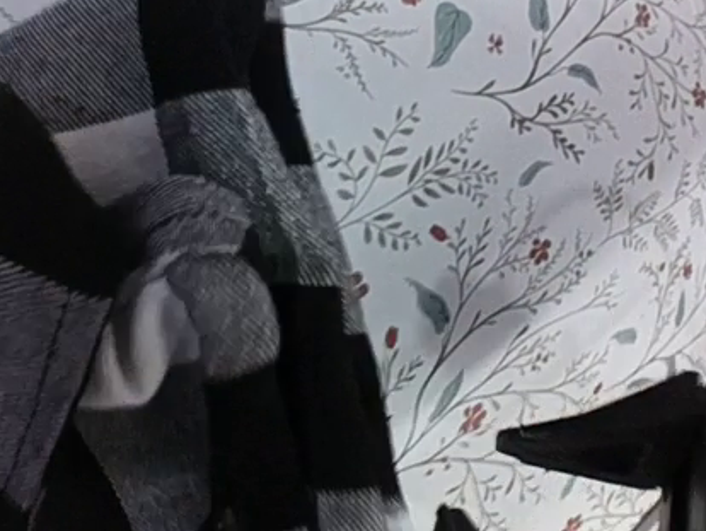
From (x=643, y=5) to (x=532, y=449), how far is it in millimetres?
265

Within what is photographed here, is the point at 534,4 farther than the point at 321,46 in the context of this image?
Yes

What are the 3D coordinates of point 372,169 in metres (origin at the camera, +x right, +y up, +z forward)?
(0.008, 0.039, 0.233)

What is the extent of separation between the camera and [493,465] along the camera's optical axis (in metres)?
0.29

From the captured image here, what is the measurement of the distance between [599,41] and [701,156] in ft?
0.40

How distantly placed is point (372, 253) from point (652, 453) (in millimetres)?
138

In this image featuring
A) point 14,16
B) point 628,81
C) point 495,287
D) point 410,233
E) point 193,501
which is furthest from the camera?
point 628,81

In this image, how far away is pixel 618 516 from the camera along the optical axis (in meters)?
0.35

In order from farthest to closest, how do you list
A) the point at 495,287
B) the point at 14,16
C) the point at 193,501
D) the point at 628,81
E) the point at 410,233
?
the point at 628,81
the point at 495,287
the point at 410,233
the point at 14,16
the point at 193,501

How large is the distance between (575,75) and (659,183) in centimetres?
9.4

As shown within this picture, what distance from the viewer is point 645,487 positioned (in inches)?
8.07

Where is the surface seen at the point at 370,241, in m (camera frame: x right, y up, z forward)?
(0.007, 0.010, 0.238)

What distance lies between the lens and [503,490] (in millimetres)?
293

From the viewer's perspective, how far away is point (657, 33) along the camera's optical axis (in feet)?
1.00

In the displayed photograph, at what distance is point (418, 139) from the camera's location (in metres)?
0.24

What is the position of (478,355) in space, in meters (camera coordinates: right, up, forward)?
(0.060, -0.043, 0.270)

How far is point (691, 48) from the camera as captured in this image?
0.32m

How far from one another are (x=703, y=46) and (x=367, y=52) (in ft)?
0.86

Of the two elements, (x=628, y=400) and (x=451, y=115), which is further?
(x=451, y=115)

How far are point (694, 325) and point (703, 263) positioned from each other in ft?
0.14

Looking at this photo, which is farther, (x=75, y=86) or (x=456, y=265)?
(x=456, y=265)

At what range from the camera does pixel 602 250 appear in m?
0.30

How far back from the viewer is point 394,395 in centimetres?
25.3
